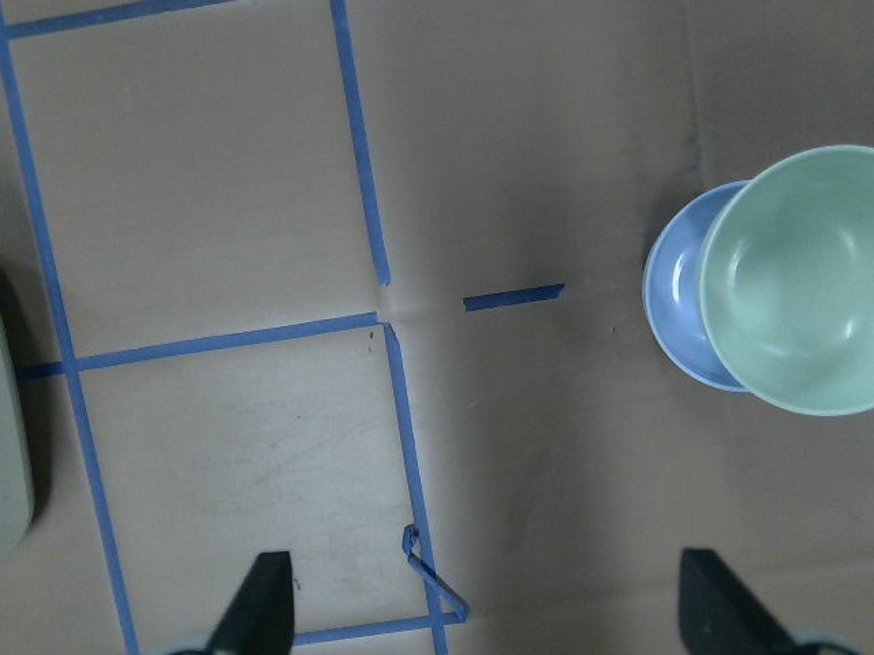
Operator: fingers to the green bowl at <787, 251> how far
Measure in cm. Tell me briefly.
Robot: About 36.8 cm.
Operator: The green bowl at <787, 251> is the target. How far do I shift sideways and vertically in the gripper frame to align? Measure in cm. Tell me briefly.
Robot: You'd move 22.5 cm right and 8.2 cm up.
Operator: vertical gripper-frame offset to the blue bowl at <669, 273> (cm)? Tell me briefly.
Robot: Just 6.7 cm up.
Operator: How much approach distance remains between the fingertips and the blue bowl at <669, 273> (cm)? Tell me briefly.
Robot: 28.4 cm along the approach axis.
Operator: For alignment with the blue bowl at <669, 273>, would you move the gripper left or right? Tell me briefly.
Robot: Confirmed: right.
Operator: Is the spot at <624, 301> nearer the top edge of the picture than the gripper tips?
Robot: Yes.
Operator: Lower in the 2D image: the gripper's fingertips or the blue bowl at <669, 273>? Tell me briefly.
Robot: In the 2D image, the gripper's fingertips appear lower than the blue bowl at <669, 273>.
